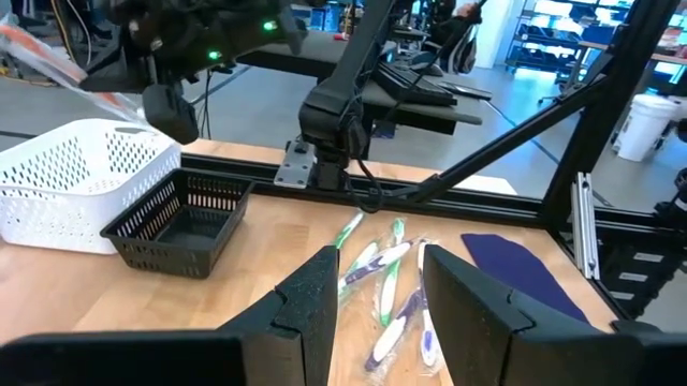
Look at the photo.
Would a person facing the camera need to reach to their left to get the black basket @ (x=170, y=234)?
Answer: No.
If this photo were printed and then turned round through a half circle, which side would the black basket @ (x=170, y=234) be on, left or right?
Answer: Right.
